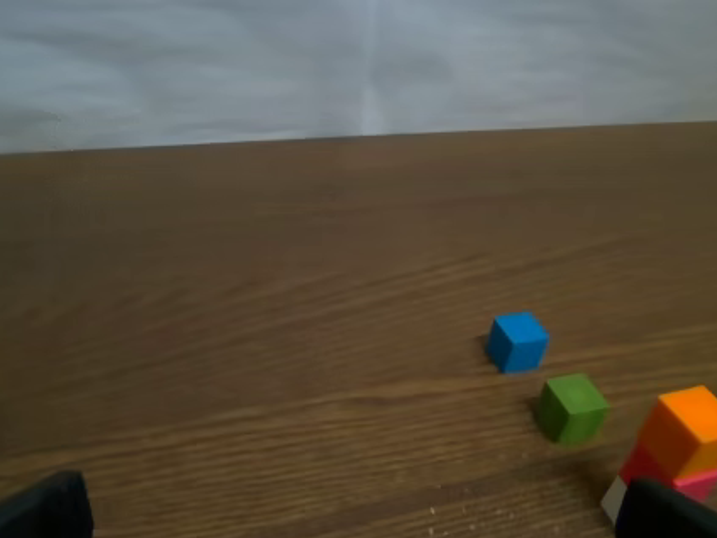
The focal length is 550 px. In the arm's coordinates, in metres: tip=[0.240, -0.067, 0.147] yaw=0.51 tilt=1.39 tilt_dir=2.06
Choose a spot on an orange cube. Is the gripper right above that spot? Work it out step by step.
Orange cube: pixel (692, 426)
Where the gripper would land: below the picture
Error right in the picture ~ 0.146 m
Error up in the picture ~ 0.108 m
Picture right, in the arm's axes = (cos(yaw), sin(yaw)) = (cos(0.51), sin(0.51)) = (0.873, 0.488)
Picture up, in the arm's axes = (-sin(yaw), cos(yaw)) = (-0.488, 0.873)
Move = error right * picture right + error up * picture up = 0.146 * (0.873, 0.488) + 0.108 * (-0.488, 0.873) = (0.075, 0.166) m
New position = tip + move = (0.240, -0.067) + (0.075, 0.166) = (0.315, 0.099) m
Distance to move = sqrt(0.075**2 + 0.166**2) = 0.182 m
Lined up (within 0.02 m)? 0.182 >= 0.02, so no
